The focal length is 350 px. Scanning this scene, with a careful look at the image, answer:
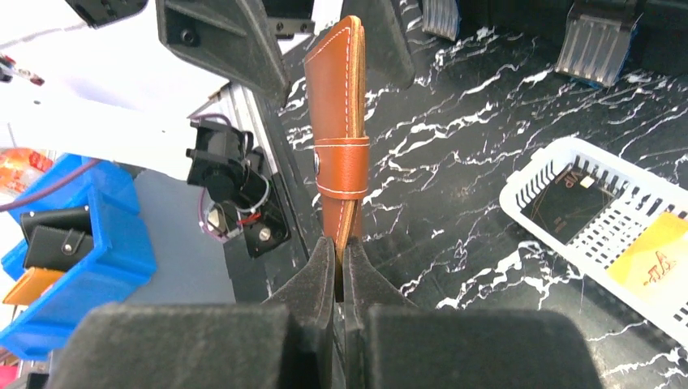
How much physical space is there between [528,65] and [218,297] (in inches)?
21.09

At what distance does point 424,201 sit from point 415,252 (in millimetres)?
67

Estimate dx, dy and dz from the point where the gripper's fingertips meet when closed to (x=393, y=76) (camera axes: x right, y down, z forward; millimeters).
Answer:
(33, -97, 75)

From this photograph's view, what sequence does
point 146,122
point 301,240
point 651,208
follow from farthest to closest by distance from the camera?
point 301,240
point 146,122
point 651,208

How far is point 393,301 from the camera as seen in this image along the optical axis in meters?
0.08

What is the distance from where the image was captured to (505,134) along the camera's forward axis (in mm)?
435

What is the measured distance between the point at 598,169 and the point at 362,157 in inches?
13.19

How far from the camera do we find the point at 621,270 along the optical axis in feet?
1.02

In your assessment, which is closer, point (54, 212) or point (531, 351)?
point (531, 351)

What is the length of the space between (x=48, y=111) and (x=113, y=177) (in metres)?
0.35

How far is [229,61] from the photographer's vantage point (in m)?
0.18

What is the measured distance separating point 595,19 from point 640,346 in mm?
322

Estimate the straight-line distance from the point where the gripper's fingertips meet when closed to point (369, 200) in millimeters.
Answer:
329

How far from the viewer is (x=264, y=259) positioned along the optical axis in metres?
0.50

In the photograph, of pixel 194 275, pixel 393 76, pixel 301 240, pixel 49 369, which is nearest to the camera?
pixel 393 76

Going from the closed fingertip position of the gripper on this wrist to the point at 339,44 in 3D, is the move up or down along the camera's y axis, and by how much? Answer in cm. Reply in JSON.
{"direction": "up", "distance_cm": 7.4}

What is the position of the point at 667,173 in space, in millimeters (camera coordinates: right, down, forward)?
(319, -24, 344)

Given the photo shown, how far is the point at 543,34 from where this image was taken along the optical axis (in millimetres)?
457

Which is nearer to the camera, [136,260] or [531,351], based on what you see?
[531,351]

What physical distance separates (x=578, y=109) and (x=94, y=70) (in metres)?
0.77

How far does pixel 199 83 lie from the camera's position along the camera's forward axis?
71.8cm

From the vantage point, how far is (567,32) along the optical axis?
395mm

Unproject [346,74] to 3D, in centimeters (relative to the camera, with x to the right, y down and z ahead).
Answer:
(0.1, -4.3, 12.1)

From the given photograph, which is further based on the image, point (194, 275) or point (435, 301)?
point (194, 275)

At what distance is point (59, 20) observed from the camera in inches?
11.67

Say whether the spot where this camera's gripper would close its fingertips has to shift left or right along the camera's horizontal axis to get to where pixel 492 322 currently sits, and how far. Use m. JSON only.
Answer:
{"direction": "right", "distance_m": 0.016}

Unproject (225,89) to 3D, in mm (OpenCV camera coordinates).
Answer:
(-254, -232, 749)
